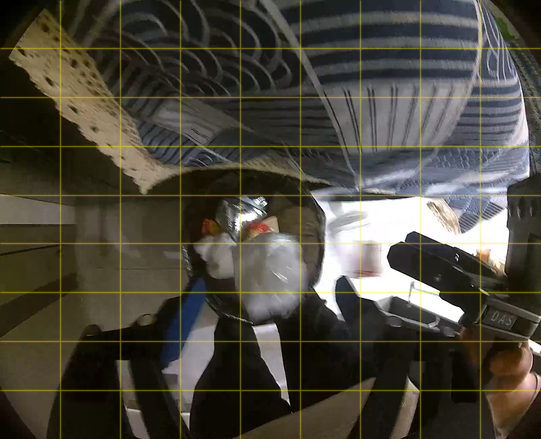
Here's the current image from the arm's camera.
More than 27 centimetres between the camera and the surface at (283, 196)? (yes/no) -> Yes.
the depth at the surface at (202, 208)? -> Roughly 30.7 centimetres.
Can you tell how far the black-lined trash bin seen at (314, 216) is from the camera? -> Roughly 36.2 centimetres.
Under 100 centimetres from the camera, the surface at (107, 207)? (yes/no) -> Yes.
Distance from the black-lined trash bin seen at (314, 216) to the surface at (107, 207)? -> Roughly 78.6 centimetres.
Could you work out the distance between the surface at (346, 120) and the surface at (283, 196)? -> Roughly 28.8 centimetres.
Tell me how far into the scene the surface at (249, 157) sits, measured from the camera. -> Roughly 24.0 centimetres.
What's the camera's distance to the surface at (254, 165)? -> Roughly 27.2 centimetres.
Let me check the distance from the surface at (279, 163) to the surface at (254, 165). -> Roughly 3.4 centimetres.
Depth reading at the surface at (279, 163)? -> Roughly 26.7 centimetres.
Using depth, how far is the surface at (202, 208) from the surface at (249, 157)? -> Roughly 11.8 centimetres.
